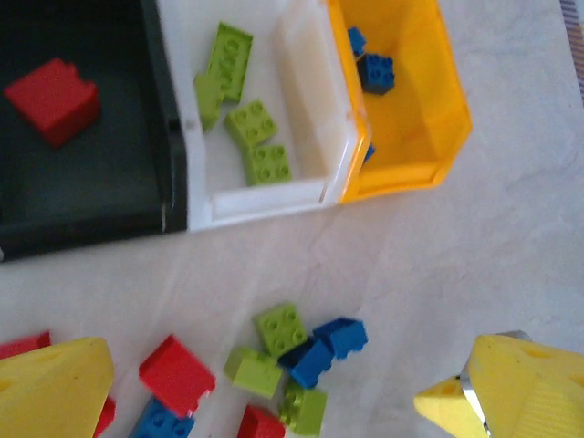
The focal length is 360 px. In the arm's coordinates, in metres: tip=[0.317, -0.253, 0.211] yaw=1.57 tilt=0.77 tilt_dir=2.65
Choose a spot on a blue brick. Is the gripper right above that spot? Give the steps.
Blue brick: pixel (343, 335)
Going straight down, the gripper lands at: (178, 317)
Gap right in the image ~ 0.121 m
Gap up in the image ~ -0.016 m
Image right, in the arm's axes = (cos(yaw), sin(yaw)) = (cos(1.57), sin(1.57)) = (0.001, 1.000)
Image up, in the arm's axes = (-sin(yaw), cos(yaw)) = (-1.000, 0.001)
Move = gap right * image right + gap up * image up = 0.121 * (0.001, 1.000) + (-0.016) * (-1.000, 0.001) = (0.016, 0.121) m
New position = tip + move = (0.317, -0.253) + (0.016, 0.121) = (0.333, -0.132) m
Distance to move = sqrt(0.016**2 + 0.121**2) = 0.122 m
Lined up (within 0.02 m)? 0.122 >= 0.02, so no
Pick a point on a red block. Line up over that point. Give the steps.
Red block: pixel (51, 96)
Going straight down, the gripper lands at: (178, 317)
Gap right in the image ~ -0.091 m
Gap up in the image ~ 0.137 m
Image right, in the arm's axes = (cos(yaw), sin(yaw)) = (cos(1.57), sin(1.57)) = (0.001, 1.000)
Image up, in the arm's axes = (-sin(yaw), cos(yaw)) = (-1.000, 0.001)
Move = gap right * image right + gap up * image up = -0.091 * (0.001, 1.000) + 0.137 * (-1.000, 0.001) = (-0.137, -0.091) m
New position = tip + move = (0.317, -0.253) + (-0.137, -0.091) = (0.180, -0.344) m
Distance to move = sqrt((-0.137)**2 + (-0.091)**2) = 0.164 m
Lined up to begin with (within 0.02 m)? 0.164 >= 0.02, so no
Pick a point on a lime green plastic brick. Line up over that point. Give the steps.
Lime green plastic brick: pixel (232, 47)
Going straight down, the gripper lands at: (178, 317)
Gap right in the image ~ 0.028 m
Gap up in the image ~ 0.220 m
Image right, in the arm's axes = (cos(yaw), sin(yaw)) = (cos(1.57), sin(1.57)) = (0.001, 1.000)
Image up, in the arm's axes = (-sin(yaw), cos(yaw)) = (-1.000, 0.001)
Move = gap right * image right + gap up * image up = 0.028 * (0.001, 1.000) + 0.220 * (-1.000, 0.001) = (-0.220, 0.028) m
New position = tip + move = (0.317, -0.253) + (-0.220, 0.028) = (0.097, -0.225) m
Distance to move = sqrt((-0.220)**2 + 0.028**2) = 0.222 m
Lined up to begin with (within 0.02 m)? 0.222 >= 0.02, so no
